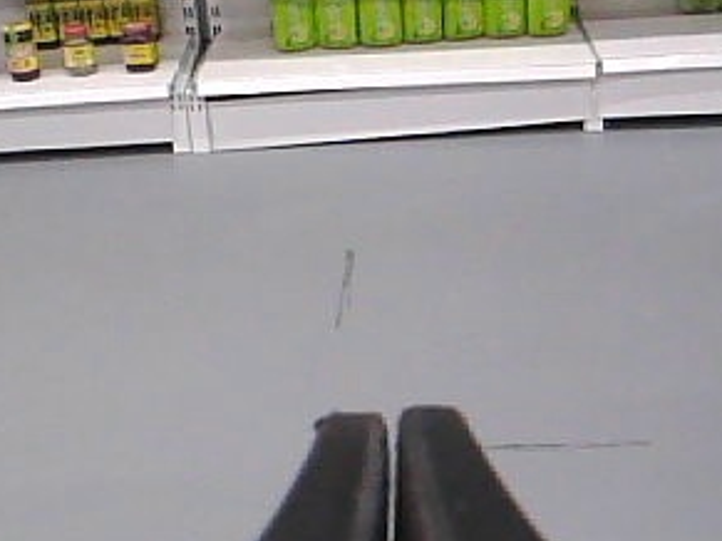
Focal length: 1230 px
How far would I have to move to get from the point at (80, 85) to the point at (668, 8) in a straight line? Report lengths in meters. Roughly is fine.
1.41 meters
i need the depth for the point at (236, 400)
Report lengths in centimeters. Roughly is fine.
187 centimeters
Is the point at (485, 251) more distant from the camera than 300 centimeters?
no
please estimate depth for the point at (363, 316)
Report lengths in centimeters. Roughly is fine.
207 centimeters
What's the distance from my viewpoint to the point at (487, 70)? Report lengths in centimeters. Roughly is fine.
270 centimeters
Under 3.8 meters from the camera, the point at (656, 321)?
yes
